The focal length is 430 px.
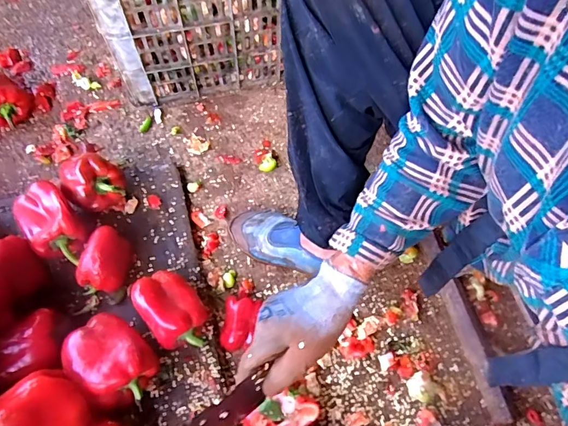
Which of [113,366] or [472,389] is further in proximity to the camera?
[472,389]

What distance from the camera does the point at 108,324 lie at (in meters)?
0.581

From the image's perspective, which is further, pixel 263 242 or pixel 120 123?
pixel 120 123

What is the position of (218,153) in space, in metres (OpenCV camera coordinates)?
(-0.124, -0.113, 0.809)

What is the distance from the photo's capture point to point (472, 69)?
0.316m

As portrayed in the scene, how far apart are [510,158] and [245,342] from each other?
0.476 meters

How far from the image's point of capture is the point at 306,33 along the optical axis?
0.479 metres

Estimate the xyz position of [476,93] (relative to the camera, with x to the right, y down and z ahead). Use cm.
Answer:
(14.7, -9.1, 32.7)

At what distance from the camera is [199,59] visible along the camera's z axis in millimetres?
775

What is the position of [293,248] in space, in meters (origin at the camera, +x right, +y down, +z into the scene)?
(0.015, 0.054, 0.652)

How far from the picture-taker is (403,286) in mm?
700

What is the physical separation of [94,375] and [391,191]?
16.66 inches

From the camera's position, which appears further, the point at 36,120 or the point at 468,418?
the point at 36,120

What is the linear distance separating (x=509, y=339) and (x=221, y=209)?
0.515m

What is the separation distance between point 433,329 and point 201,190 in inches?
17.92

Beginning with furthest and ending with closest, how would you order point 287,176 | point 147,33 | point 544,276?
point 287,176
point 147,33
point 544,276

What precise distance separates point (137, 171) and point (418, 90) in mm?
551

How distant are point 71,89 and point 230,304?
562 millimetres

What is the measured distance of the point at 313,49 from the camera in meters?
0.481

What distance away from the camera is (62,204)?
0.649m

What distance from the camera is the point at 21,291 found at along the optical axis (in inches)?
24.18

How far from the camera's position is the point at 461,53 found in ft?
1.032

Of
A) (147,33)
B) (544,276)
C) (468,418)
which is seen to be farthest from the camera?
(147,33)
